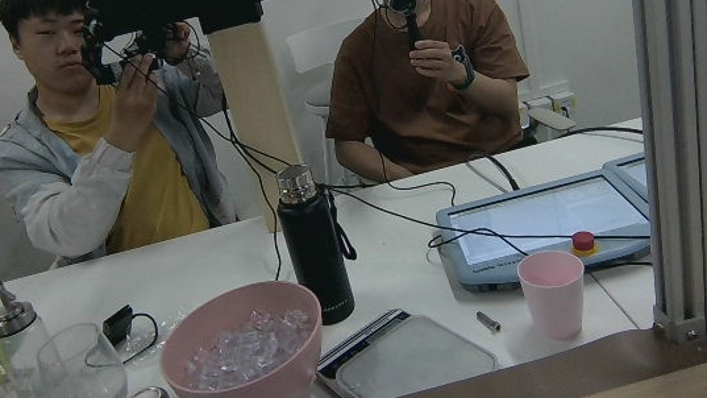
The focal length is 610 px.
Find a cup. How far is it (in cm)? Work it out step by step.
Pixel: (549, 273)
Endpoints: (550, 251), (550, 338)
Apparent span = 338 - 251 = 87 px
Real span ≈ 10.3 cm
Depth = focal length * real span / apparent span = 610 * 10.3 / 87 = 72.2 cm
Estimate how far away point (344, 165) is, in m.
1.634
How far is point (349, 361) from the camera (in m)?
0.736
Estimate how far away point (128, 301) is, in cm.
105.0
